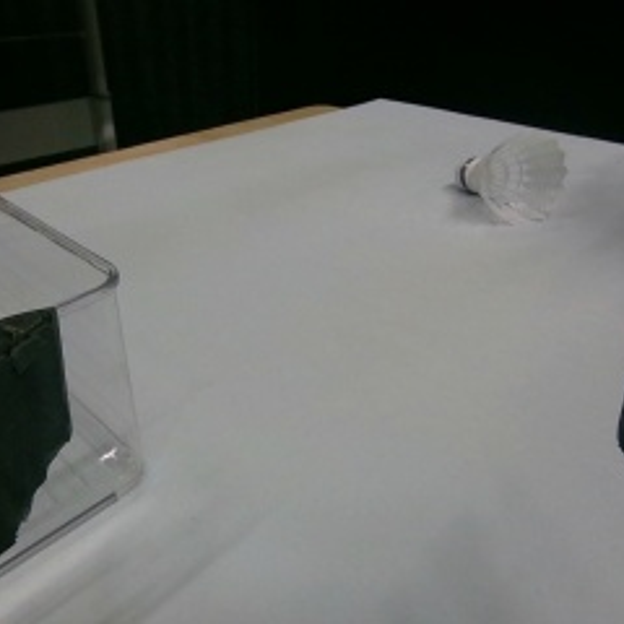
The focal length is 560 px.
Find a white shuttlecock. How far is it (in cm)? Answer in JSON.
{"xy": [516, 175], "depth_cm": 39.7}
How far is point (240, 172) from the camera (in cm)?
45.9
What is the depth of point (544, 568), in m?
0.168
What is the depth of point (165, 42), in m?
1.593
